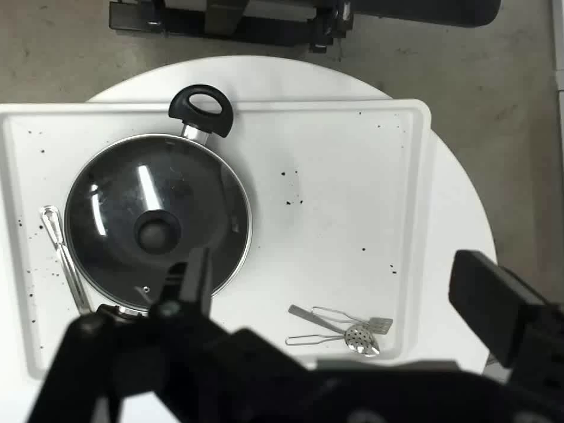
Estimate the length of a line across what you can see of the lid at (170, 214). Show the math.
True size ≈ 26.1 cm
Edge pixels: (68, 241), (245, 195)
Size in pixels = sqrt((245 - 68)^2 + (241 - 195)^2) = 183 px
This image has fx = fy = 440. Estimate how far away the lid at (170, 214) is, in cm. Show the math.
Distance from the camera = focal length * true size / size in pixels = 440 * 26.1 / 183 = 62.8 cm
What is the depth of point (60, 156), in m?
0.695
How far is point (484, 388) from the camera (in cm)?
9.1
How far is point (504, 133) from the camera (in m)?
1.415
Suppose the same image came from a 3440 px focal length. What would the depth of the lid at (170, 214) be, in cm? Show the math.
Distance from the camera = focal length * true size / size in pixels = 3440 * 26.1 / 183 = 490.6 cm
